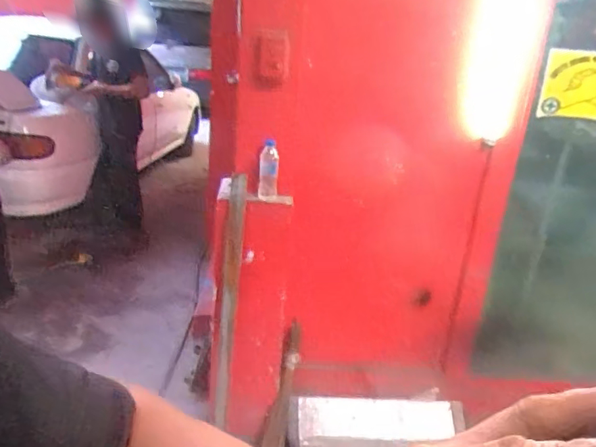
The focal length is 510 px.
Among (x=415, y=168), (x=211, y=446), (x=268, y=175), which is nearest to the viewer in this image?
(x=211, y=446)

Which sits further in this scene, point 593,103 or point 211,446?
point 593,103

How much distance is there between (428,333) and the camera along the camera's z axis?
1.873 metres

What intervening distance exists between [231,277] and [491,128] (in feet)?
3.185

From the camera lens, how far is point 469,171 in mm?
1769

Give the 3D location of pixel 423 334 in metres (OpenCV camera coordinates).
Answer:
(0.462, 0.408, 1.870)

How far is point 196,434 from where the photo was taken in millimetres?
371

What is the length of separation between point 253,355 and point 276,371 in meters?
0.101

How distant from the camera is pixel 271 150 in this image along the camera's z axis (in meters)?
1.481

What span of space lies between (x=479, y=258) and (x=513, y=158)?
397 millimetres

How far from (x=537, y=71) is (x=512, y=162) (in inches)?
11.55

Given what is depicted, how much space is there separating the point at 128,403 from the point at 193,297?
250.2 centimetres

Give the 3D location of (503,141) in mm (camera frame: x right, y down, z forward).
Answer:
(665, -267, 1641)

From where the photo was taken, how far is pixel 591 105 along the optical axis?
156.9 centimetres

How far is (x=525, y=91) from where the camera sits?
1555mm

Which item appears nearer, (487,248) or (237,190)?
(237,190)

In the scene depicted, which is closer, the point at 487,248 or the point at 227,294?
the point at 227,294

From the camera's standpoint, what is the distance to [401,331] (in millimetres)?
1881

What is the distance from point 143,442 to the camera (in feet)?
1.222

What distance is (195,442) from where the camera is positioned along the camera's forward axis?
14.23 inches

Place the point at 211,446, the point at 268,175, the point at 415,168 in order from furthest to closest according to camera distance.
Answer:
the point at 415,168 > the point at 268,175 > the point at 211,446

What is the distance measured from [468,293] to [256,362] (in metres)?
0.815

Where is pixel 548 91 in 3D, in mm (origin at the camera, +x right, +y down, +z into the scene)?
(756, -398, 1534)
